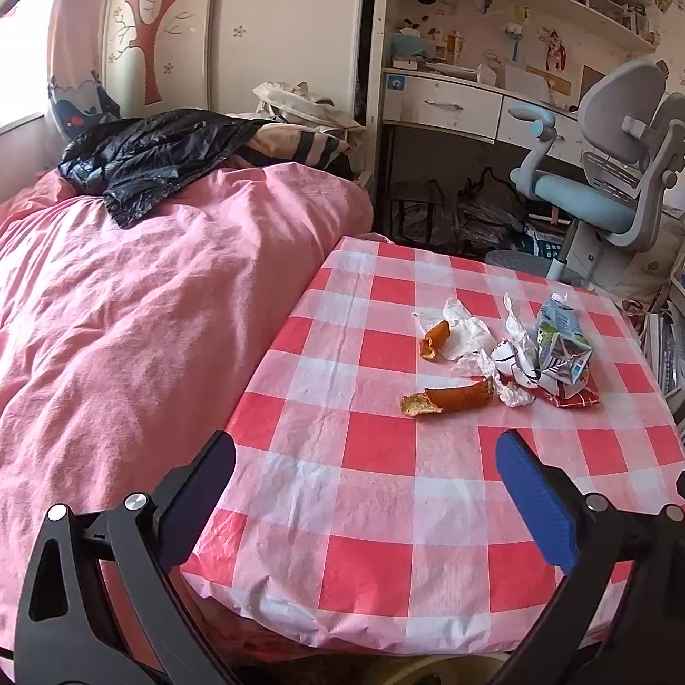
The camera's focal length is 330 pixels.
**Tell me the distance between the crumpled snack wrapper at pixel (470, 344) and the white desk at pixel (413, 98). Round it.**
~100cm

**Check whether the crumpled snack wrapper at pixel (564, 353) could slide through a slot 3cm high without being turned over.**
No

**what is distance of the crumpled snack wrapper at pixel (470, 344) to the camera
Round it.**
~31cm

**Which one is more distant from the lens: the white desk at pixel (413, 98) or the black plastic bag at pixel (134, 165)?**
The white desk

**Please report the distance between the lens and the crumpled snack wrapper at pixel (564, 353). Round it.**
~27cm

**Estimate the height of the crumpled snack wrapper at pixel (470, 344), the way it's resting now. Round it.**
~3cm

